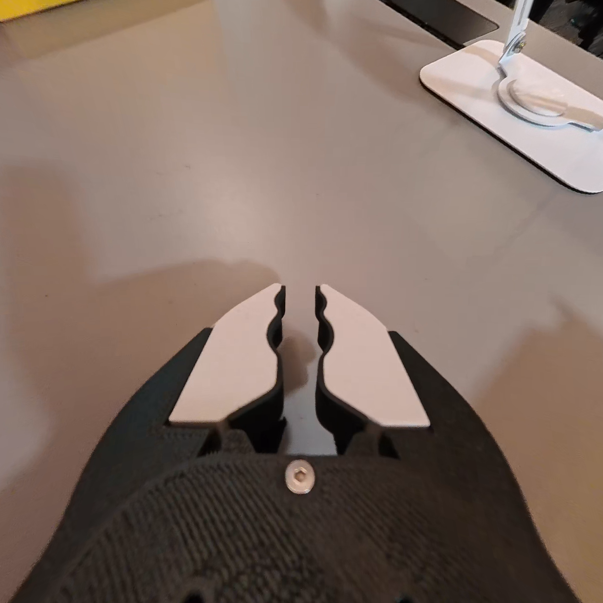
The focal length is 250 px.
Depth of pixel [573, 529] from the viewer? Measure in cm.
14 cm
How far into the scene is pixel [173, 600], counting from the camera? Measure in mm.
37 mm
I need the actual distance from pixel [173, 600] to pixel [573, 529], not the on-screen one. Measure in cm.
21 cm
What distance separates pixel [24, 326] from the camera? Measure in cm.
15 cm
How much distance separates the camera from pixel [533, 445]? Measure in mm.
150 mm
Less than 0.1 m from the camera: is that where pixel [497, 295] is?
No
